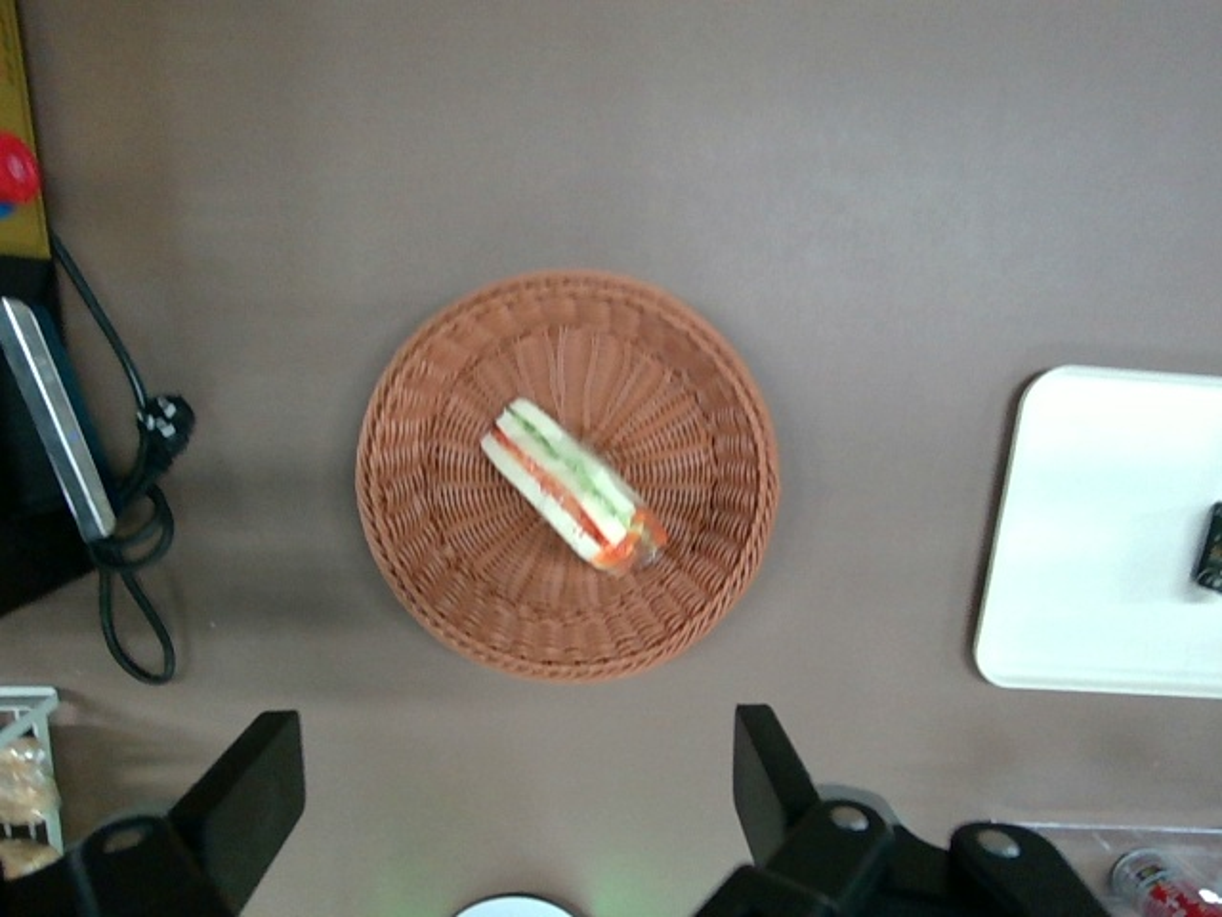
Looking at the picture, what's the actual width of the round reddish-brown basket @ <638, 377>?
Approximately 292 millimetres.
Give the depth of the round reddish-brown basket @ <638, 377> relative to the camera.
Approximately 545 millimetres.
